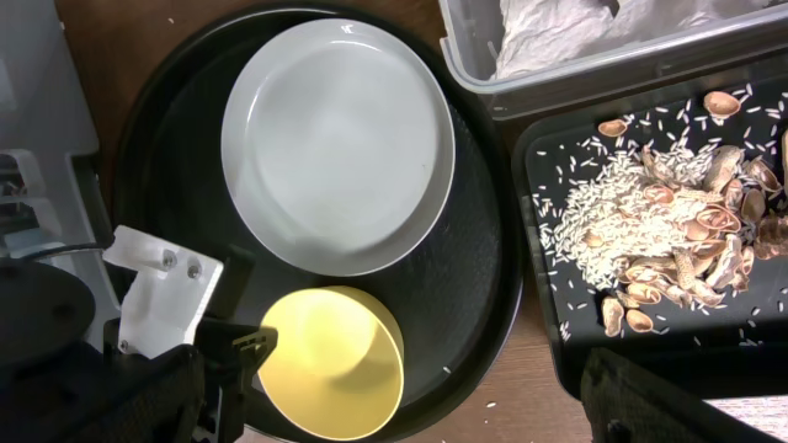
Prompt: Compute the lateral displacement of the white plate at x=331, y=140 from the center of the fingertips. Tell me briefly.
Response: I'd say 4.8 centimeters left.

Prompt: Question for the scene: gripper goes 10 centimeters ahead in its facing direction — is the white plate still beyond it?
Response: yes

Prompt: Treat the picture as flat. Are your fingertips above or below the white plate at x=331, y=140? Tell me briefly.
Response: The fingertips appear below the white plate at x=331, y=140 in the picture.

